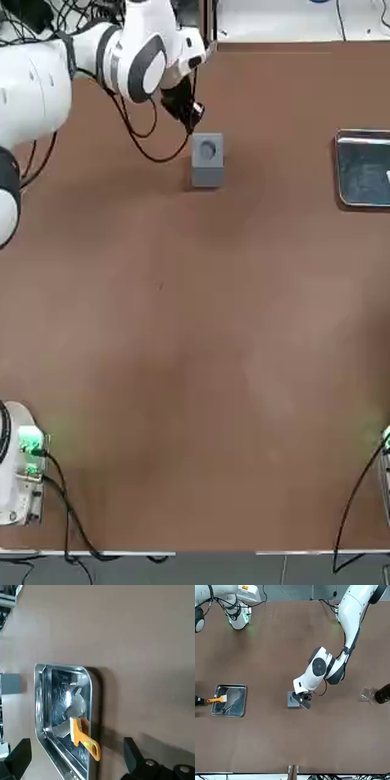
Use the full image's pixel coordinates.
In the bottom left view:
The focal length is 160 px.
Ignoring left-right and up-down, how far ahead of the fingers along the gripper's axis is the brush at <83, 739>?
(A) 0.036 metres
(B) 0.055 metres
B
